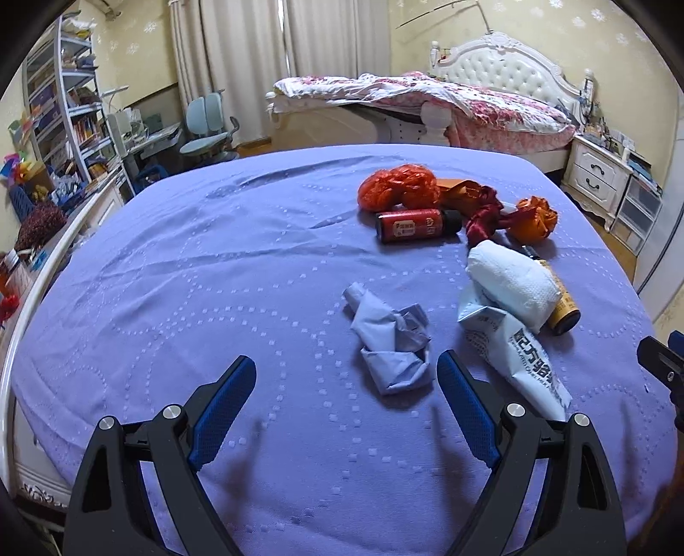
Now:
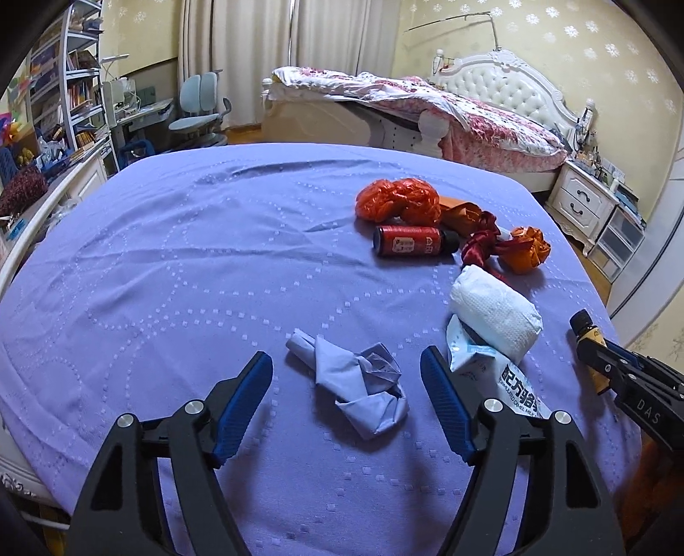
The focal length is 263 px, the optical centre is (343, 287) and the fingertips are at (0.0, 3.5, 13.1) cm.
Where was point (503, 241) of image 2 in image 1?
[507, 214]
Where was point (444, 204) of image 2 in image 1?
[443, 185]
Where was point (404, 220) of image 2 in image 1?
[405, 206]
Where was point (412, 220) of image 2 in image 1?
[412, 205]
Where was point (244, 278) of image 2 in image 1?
[254, 276]
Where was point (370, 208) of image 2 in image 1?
[369, 198]
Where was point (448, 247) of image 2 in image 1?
[450, 226]
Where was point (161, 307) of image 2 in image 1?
[179, 310]
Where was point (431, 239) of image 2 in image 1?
[431, 219]
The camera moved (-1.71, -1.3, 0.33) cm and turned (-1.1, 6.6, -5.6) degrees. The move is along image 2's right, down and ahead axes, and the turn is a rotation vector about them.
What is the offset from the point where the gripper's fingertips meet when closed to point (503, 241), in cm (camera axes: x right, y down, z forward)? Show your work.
In image 1: (507, 214)
Lens distortion: too large to triangulate
Depth ≈ 19.7 cm
Right of the camera ≈ 14.0 cm
Down from the camera ≈ -4.0 cm
Offset = (right, down, depth) - fingertips = (14.0, -4.0, 19.7) - (0.0, 3.5, 13.1) = (14.0, -7.5, 6.6) cm
Between the fingers? no
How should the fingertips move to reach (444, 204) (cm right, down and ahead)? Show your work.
In image 1: (443, 185)
Lens distortion: too large to triangulate
Depth ≈ 22.1 cm
Right of the camera ≈ 9.3 cm
Down from the camera ≈ -7.7 cm
Offset = (right, down, depth) - fingertips = (9.3, -7.7, 22.1) - (0.0, 3.5, 13.1) = (9.3, -11.2, 9.0) cm
Between the fingers? no
